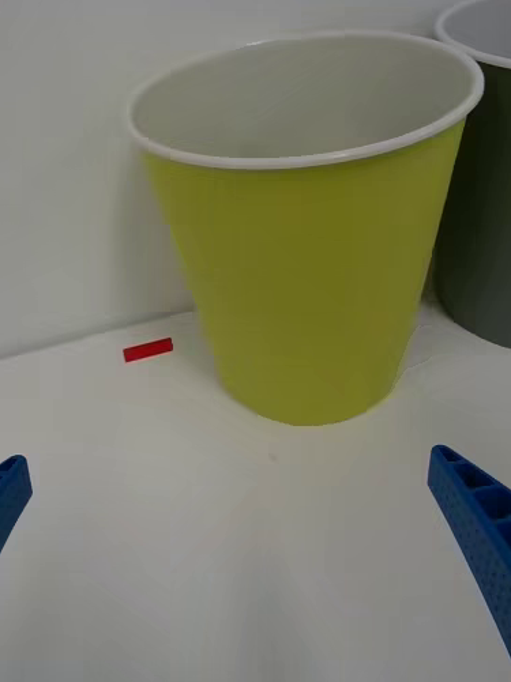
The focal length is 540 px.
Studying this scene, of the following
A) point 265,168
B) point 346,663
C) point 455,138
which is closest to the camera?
point 265,168

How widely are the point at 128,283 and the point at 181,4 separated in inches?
9.15

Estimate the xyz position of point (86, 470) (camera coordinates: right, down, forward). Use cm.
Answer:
(-12.7, 9.7, 40.1)

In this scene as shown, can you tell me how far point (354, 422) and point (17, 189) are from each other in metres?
0.31

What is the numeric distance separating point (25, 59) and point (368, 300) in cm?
27.6

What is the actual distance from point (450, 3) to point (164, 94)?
0.24 meters

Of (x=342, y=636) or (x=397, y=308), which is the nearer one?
(x=342, y=636)

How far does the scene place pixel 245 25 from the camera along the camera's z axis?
0.37 meters

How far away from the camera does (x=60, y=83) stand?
357 millimetres

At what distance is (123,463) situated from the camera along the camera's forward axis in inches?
15.83

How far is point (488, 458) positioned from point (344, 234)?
20.5 centimetres

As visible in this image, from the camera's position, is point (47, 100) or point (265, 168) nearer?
point (265, 168)

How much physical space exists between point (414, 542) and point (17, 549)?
0.854ft

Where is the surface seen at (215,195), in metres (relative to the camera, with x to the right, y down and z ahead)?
(-0.020, -0.072, 0.262)

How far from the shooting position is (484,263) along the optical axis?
41.2cm

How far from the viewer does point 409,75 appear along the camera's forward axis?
1.152ft

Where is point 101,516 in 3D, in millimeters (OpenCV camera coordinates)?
(-107, 121, 372)

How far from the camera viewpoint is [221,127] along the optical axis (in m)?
0.39

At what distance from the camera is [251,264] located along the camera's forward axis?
297 mm

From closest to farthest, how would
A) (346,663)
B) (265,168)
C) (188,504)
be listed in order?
(265,168) < (346,663) < (188,504)

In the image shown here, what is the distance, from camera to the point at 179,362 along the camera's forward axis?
0.47m

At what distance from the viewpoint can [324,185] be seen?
0.816 ft

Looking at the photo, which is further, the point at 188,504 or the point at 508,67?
the point at 188,504
